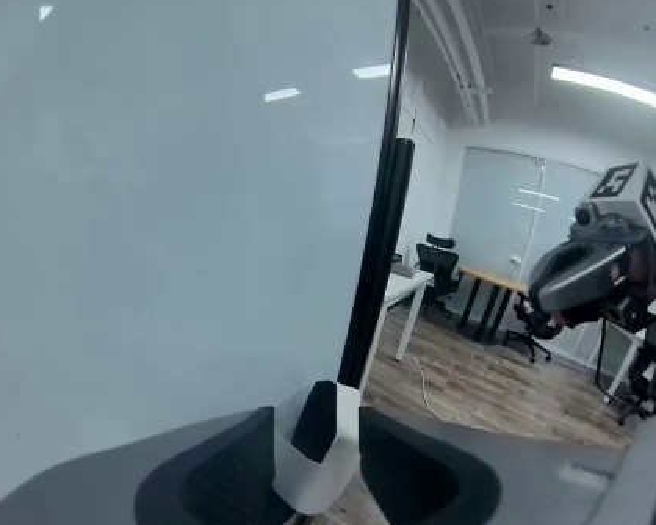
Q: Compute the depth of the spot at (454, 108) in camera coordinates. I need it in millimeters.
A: About 2972 millimeters.
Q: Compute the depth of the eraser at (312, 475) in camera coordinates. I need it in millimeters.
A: About 133 millimeters.
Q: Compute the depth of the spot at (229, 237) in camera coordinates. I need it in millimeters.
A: About 100 millimeters.
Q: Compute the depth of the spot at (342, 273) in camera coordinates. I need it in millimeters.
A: About 189 millimeters.
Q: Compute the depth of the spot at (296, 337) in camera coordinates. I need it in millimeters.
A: About 159 millimeters.
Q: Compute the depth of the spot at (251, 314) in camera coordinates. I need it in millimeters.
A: About 121 millimeters.
